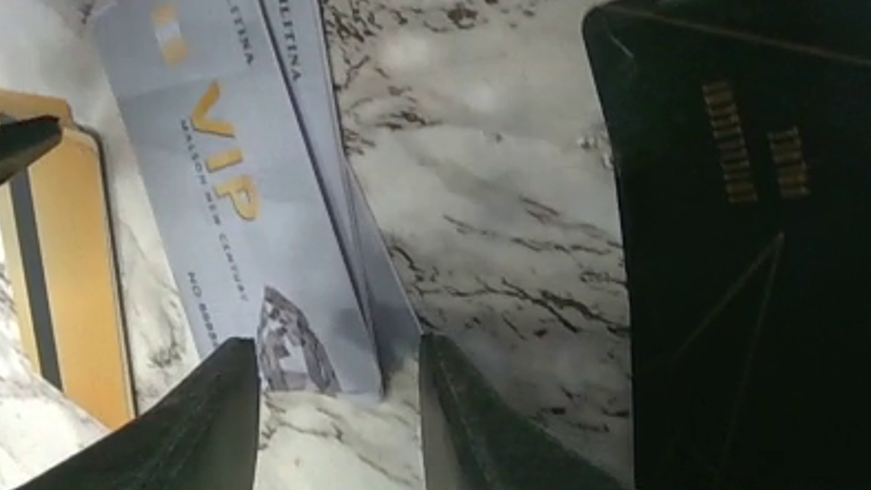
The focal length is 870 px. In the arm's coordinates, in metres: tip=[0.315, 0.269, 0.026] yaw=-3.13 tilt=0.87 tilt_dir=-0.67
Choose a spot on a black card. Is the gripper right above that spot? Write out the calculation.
Black card: pixel (843, 109)
Going straight down, the gripper lands at: (377, 337)
Error right in the picture ≈ 0.070 m
Error up in the picture ≈ 0.051 m
Picture right, in the arm's axes = (cos(yaw), sin(yaw)) = (cos(-3.13), sin(-3.13)) = (-1.000, -0.012)
Picture up, in the arm's axes = (-sin(yaw), cos(yaw)) = (0.012, -1.000)
Move = error right * picture right + error up * picture up = 0.070 * (-1.000, -0.012) + 0.051 * (0.012, -1.000) = (-0.069, -0.052) m
Target = tip + move = (0.315, 0.269) + (-0.069, -0.052) = (0.246, 0.217) m
Length of the move = sqrt((-0.069)^2 + (-0.052)^2) = 0.086 m
Lined up (within 0.02 m)? 0.086 >= 0.02, so no
